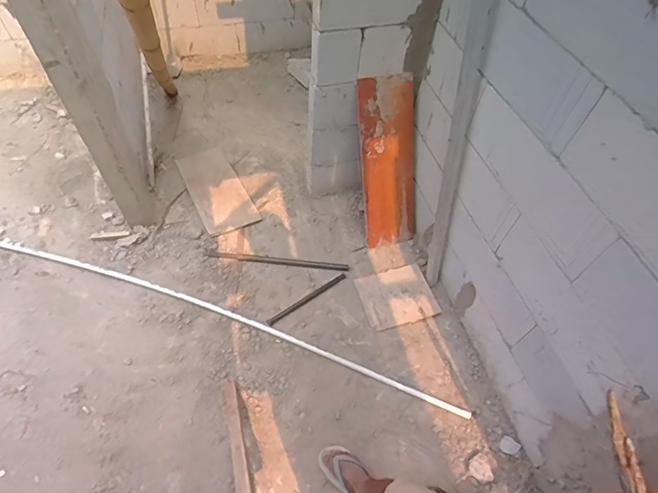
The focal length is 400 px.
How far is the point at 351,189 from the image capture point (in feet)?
5.928

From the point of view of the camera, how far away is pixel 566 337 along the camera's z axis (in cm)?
107.1

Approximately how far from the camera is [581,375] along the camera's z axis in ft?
3.375

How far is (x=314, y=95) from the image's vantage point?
146.5 centimetres

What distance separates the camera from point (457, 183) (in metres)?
1.427

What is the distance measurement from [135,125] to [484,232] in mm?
1497

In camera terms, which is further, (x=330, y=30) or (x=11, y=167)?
(x=11, y=167)

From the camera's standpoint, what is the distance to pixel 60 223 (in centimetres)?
173.3

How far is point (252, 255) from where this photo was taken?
1691 mm

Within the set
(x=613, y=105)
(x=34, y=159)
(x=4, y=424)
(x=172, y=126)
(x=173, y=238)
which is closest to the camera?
(x=613, y=105)

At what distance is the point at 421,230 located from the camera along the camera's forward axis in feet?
5.677

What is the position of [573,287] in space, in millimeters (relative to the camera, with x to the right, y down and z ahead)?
(626, 105, 1040)

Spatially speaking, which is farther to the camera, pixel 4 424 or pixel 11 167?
pixel 11 167

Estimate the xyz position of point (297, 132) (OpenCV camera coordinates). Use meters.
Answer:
(-0.172, -0.609, 2.161)

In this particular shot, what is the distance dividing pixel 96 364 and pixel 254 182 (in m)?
0.994

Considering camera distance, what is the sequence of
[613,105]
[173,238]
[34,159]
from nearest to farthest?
[613,105], [173,238], [34,159]

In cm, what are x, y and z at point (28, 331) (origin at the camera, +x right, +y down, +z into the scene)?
(-108.6, 30.6, 145.6)

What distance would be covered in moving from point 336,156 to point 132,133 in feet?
2.895

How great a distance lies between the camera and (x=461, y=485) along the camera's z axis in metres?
1.254

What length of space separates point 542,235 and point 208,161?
1482 mm

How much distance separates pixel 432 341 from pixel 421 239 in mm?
425

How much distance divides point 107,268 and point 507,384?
1.557m

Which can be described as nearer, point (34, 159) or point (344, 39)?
point (344, 39)
